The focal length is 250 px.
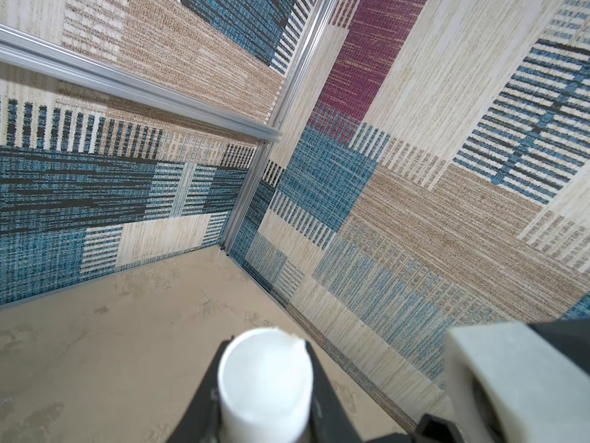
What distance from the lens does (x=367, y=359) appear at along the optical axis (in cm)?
67.6

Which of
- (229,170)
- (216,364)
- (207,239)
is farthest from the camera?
(207,239)

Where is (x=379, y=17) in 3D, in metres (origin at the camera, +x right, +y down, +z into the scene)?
(0.184, -0.423, 0.562)

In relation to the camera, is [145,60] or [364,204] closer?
[145,60]

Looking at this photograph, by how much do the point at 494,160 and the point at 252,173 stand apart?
0.557 m

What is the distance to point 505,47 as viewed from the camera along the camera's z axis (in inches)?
18.95

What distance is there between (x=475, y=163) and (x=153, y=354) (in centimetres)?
68.8

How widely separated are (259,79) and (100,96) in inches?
13.51

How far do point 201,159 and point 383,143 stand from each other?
42.6 centimetres

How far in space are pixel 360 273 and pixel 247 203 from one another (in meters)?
0.387

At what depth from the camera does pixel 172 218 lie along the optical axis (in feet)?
1.958

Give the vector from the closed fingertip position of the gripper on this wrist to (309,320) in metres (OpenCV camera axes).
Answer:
(0.050, 0.219, 0.648)

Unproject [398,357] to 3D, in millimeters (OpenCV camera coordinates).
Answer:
(242, 303, 639)

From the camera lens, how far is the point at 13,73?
0.255 metres

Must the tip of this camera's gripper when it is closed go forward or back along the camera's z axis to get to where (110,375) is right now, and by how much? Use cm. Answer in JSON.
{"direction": "forward", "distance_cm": 26.9}

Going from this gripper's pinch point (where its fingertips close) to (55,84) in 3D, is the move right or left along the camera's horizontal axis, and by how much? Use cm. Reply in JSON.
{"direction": "left", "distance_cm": 30.9}

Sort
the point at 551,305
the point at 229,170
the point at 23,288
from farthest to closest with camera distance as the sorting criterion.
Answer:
the point at 229,170 → the point at 551,305 → the point at 23,288

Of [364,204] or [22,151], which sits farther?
[364,204]

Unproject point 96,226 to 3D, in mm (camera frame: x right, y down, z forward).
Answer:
(-389, 8, 443)

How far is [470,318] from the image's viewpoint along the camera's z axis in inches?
22.12

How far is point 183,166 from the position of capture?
1.777 feet

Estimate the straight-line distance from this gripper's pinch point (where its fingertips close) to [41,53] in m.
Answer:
0.375

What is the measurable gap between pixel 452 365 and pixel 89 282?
1.966 ft

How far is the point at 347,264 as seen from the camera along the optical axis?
0.669 meters

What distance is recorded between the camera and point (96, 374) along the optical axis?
354 mm

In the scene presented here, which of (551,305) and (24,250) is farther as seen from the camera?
(551,305)

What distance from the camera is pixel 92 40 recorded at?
296 mm
